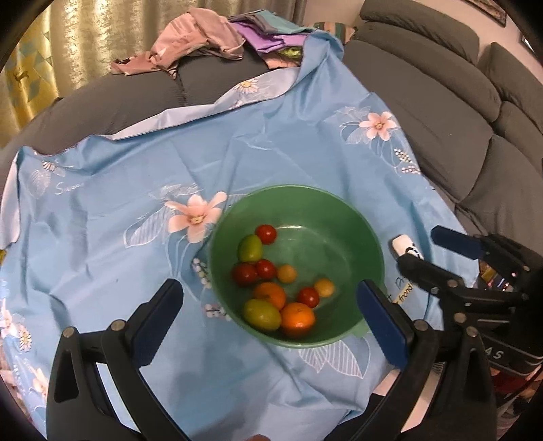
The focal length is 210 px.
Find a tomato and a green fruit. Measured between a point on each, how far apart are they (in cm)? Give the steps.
Tomato: pixel (264, 231), depth: about 29.5 cm
Green fruit: pixel (249, 250), depth: about 27.3 cm
Offset in the image plane: about 3.0 cm
Depth offset = 29.5 - 27.3 = 2.2 cm
Straight-line distance = sqrt(offset in the image plane^2 + depth offset^2) = sqrt(3.0^2 + 2.2^2) = 3.7 cm
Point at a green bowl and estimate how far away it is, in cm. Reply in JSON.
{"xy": [325, 237], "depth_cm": 30.9}
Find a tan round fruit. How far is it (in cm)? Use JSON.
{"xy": [325, 287], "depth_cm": 25.5}
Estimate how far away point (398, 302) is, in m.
0.270
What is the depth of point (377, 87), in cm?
51.3
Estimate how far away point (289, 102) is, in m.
0.528
